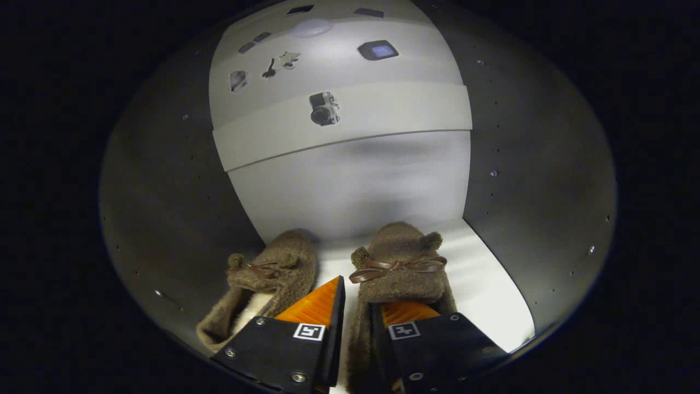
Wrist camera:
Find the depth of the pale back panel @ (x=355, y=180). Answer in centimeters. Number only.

21.6

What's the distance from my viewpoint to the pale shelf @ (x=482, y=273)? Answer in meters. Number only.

0.158

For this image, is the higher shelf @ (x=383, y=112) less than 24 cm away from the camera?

Yes.

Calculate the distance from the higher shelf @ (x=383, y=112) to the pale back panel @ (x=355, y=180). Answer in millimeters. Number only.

99

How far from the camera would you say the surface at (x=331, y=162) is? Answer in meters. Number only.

0.204

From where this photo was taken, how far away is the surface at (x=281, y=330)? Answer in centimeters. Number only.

5.8

